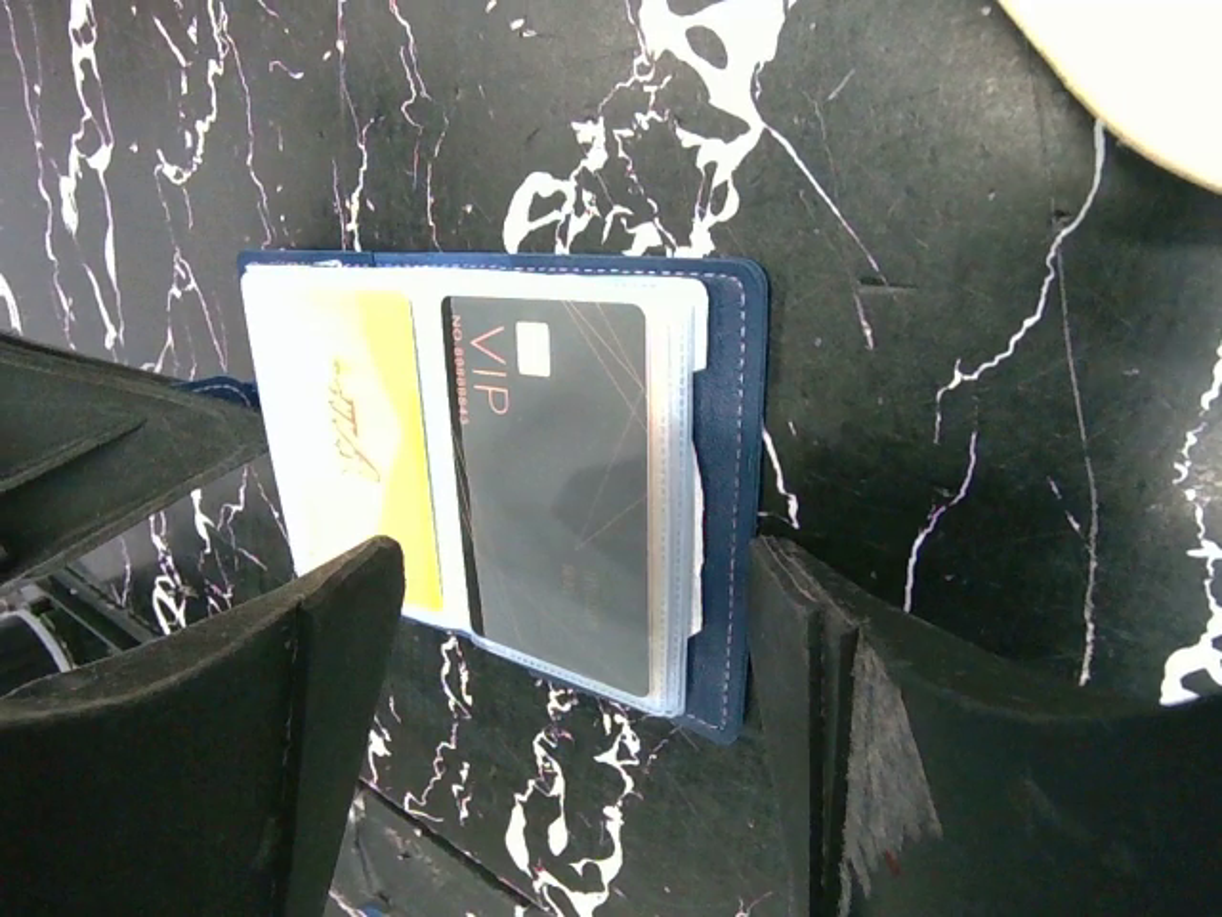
- the grey VIP card length estimate: 8.5cm
- the card holder at (728, 390) depth (from camera): 14.2cm
